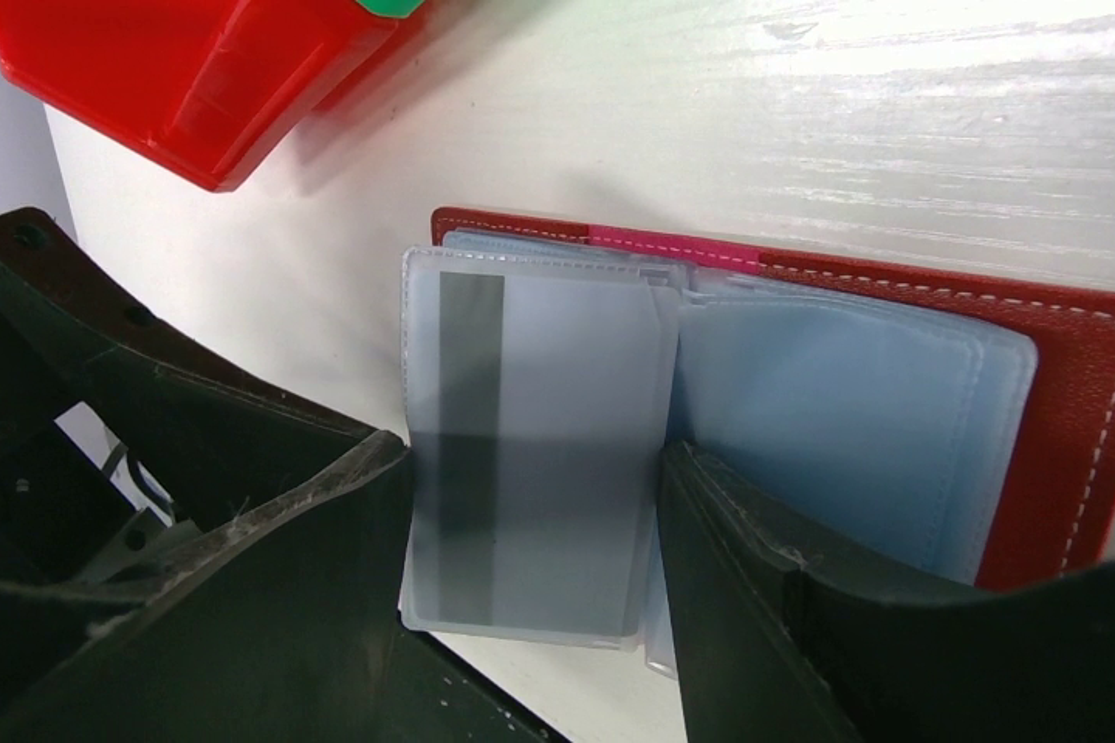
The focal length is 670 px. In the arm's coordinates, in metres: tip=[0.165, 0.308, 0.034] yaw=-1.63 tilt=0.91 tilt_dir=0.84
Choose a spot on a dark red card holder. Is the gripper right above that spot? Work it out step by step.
Dark red card holder: pixel (1097, 332)
Spot straight below the gripper: (536, 450)
Error right in the picture ~ 0.088 m
Error up in the picture ~ 0.042 m
Picture right, in the arm's axes = (cos(yaw), sin(yaw)) = (cos(-1.63), sin(-1.63)) = (-0.059, -0.998)
Picture up, in the arm's axes = (-sin(yaw), cos(yaw)) = (0.998, -0.059)
Move = error right * picture right + error up * picture up = 0.088 * (-0.059, -0.998) + 0.042 * (0.998, -0.059) = (0.037, -0.090) m
Goal = tip + move = (0.165, 0.308) + (0.037, -0.090) = (0.202, 0.218) m
Distance to move = sqrt(0.037**2 + (-0.090)**2) = 0.097 m
Lined up (within 0.02 m)? 0.097 >= 0.02, so no
